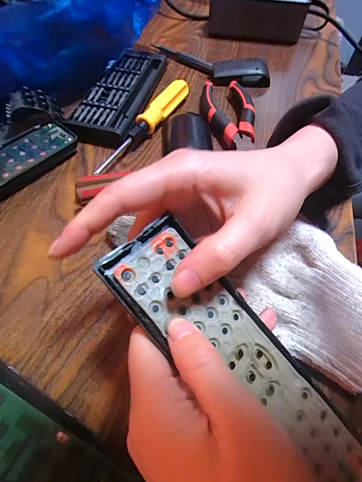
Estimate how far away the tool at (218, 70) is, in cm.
34.9
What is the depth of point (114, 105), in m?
0.292
